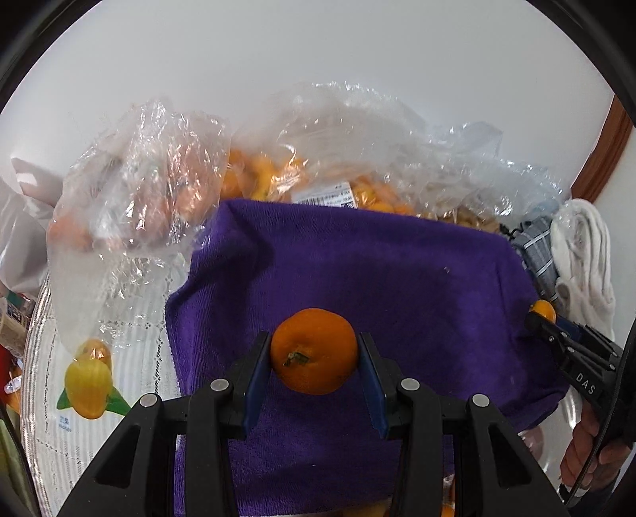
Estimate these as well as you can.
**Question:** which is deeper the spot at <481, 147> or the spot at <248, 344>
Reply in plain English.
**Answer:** The farther one is the spot at <481, 147>.

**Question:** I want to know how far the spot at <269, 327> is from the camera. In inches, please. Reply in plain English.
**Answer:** The depth is 6.5 inches.

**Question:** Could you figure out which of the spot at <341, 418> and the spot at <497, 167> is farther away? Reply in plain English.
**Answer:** The spot at <497, 167>, by depth.

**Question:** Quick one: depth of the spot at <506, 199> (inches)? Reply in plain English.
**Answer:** Maybe 8.0 inches.

